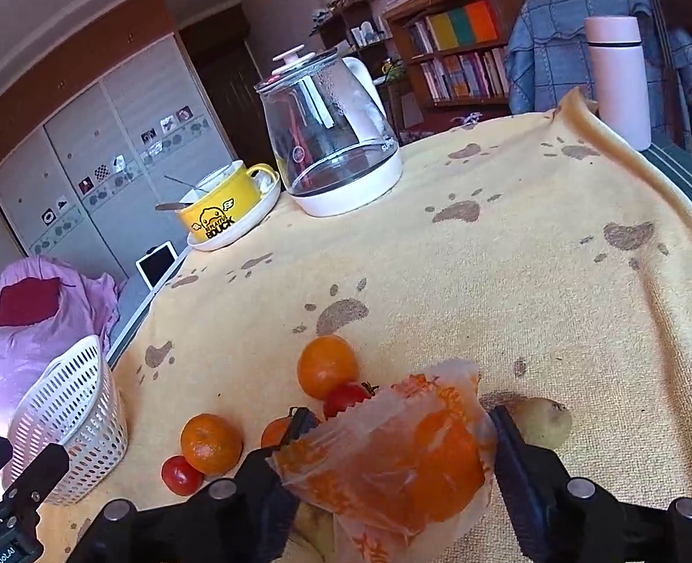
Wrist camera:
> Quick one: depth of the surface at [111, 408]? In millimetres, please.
It's roughly 272 mm from the lens.
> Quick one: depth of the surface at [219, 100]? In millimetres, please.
It's roughly 4778 mm from the lens.
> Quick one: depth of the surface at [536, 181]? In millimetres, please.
It's roughly 322 mm from the lens.
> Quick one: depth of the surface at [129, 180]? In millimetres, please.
It's roughly 3164 mm from the lens.
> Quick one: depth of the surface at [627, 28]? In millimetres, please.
It's roughly 245 mm from the lens.
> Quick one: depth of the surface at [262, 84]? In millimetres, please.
It's roughly 401 mm from the lens.
